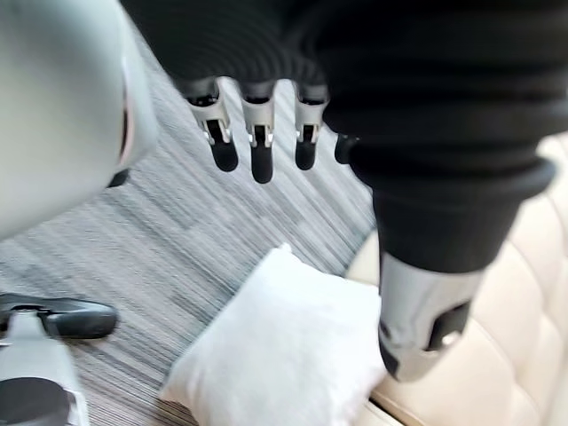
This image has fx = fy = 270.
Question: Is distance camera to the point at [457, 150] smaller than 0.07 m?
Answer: Yes.

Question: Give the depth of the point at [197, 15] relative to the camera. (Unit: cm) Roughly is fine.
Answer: Around 6 cm.

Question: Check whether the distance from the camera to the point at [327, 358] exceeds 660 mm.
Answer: No.

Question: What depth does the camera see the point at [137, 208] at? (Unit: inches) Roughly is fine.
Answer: Around 21 in.

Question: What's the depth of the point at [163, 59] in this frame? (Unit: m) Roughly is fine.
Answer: Around 0.08 m.

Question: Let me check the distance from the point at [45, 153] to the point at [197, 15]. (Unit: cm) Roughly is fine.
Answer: Around 9 cm.

